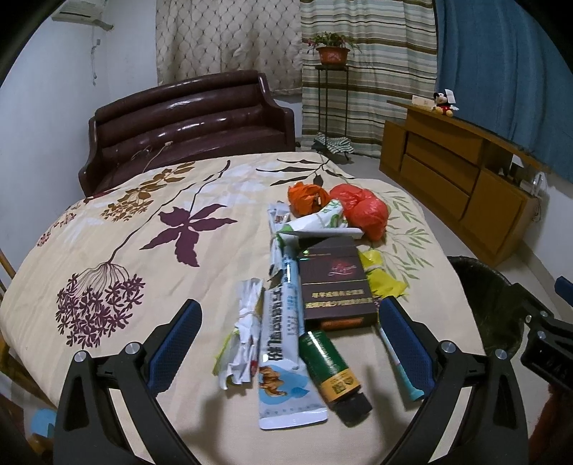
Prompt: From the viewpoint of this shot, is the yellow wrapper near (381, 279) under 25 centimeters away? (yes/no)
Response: Yes

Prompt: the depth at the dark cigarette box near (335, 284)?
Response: About 16.9 centimeters

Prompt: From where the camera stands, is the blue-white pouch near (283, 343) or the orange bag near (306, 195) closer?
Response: The blue-white pouch

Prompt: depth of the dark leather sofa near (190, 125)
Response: About 169.9 centimeters

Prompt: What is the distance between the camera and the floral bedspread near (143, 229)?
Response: About 27.0 centimeters

